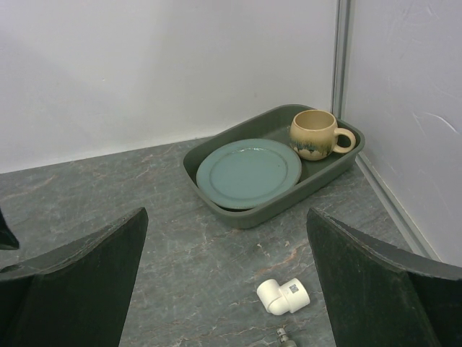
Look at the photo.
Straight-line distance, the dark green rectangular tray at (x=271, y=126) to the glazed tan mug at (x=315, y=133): seven inches.
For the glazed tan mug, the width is five inches.
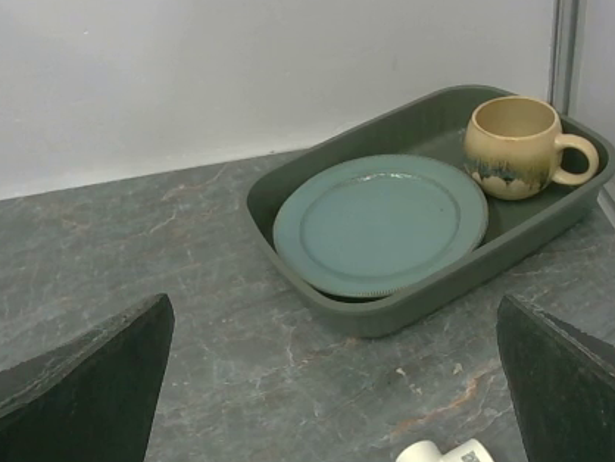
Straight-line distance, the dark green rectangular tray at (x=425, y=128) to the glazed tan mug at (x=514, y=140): seven inches.
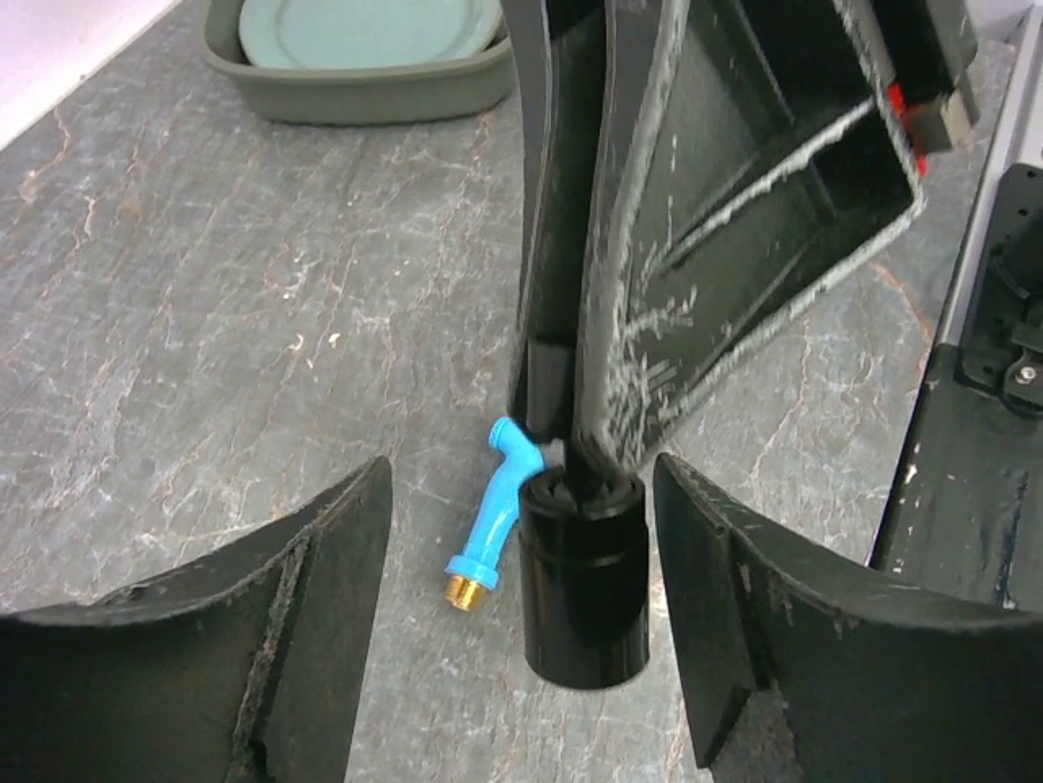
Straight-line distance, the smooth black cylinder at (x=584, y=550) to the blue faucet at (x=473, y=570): nine inches.
